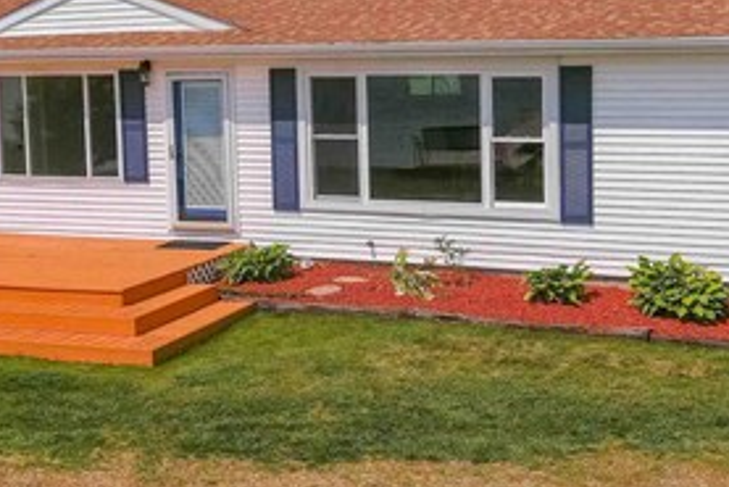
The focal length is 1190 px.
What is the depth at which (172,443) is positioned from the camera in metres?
8.28

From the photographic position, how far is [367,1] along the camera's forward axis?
47.2 feet

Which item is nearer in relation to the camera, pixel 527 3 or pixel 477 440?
pixel 477 440

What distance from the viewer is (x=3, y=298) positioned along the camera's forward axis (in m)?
11.6

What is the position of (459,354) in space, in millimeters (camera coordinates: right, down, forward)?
(825, 958, 10579)

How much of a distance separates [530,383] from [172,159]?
20.2 feet

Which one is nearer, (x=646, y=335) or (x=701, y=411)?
(x=701, y=411)

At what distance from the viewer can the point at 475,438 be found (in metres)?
8.34

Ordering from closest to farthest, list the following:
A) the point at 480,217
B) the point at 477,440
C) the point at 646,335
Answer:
the point at 477,440 → the point at 646,335 → the point at 480,217

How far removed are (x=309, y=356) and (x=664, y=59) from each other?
478cm

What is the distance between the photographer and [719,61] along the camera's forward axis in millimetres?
11839

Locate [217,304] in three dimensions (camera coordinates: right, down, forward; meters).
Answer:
(-1.52, 0.62, 12.26)

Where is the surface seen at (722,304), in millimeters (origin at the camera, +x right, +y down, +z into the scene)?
(3315, 546, 11256)

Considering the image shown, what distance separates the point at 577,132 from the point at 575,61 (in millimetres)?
751

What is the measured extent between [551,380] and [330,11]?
6127 millimetres

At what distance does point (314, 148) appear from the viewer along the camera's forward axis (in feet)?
44.8

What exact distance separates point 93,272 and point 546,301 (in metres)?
4.60

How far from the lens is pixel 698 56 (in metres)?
11.9

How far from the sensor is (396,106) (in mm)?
13248

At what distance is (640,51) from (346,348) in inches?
170

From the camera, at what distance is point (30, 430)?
862 centimetres

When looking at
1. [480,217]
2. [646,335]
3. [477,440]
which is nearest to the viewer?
[477,440]

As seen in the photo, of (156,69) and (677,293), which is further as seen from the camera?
(156,69)
